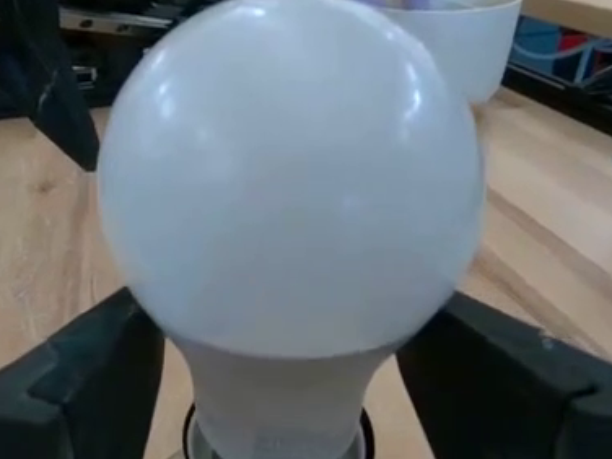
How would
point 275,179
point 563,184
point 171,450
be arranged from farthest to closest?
point 563,184, point 171,450, point 275,179

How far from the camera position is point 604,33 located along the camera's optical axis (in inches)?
21.07

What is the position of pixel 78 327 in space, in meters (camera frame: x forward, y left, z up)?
(0.076, 0.034, -0.015)

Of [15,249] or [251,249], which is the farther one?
[15,249]

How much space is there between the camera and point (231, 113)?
63 mm

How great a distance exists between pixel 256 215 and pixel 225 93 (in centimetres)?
1.5

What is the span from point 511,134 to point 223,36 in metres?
0.427

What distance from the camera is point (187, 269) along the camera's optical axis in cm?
6.6

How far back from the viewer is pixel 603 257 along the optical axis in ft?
1.021

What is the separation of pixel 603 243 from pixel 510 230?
0.047m

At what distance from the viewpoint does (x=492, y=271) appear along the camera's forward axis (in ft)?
0.980

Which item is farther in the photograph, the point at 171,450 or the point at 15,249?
the point at 15,249

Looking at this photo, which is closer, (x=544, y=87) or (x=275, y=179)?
(x=275, y=179)

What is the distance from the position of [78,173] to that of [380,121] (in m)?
0.365

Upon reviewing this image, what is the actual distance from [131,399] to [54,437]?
0.027m

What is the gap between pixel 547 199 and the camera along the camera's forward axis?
365 millimetres

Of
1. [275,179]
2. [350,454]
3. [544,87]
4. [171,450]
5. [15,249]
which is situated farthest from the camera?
[544,87]

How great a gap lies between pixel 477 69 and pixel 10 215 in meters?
0.367

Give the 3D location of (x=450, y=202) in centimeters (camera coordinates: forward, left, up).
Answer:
(7.0, -1.8, 0.3)

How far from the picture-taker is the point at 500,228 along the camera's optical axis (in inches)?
13.13

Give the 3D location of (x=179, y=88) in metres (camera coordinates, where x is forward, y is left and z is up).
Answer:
(0.066, 0.016, 0.018)

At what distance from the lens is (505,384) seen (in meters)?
0.074

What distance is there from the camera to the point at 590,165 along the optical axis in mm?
407
